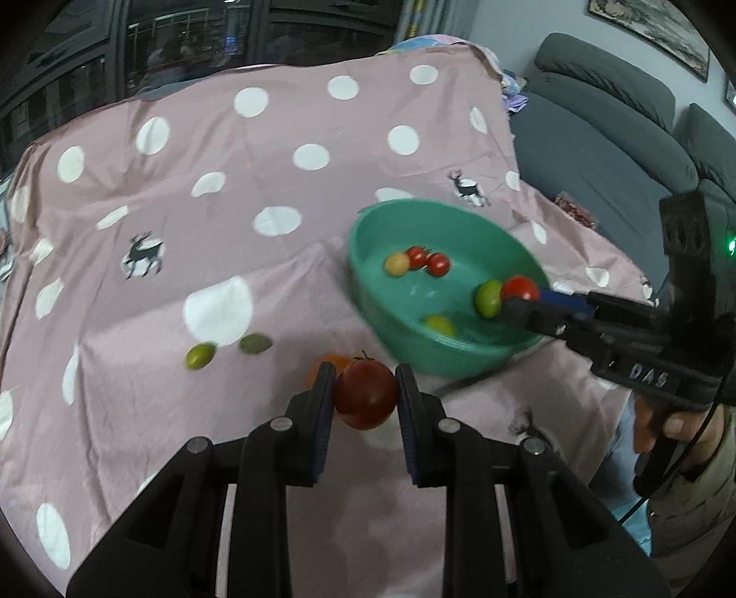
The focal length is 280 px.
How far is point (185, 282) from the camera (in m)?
0.273
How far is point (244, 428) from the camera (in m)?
0.191
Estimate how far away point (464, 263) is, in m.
0.347
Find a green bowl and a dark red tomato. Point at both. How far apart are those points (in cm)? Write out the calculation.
Green bowl: at (368, 294), depth ≈ 20.4 cm
Dark red tomato: at (365, 399), depth ≈ 10.3 cm
Offset across the image ≈ 4.2 cm
Depth offset = 20.4 − 10.3 = 10.1 cm
Distance = √(offset across the image² + depth offset²) = √(4.2² + 10.1²) = 10.9 cm
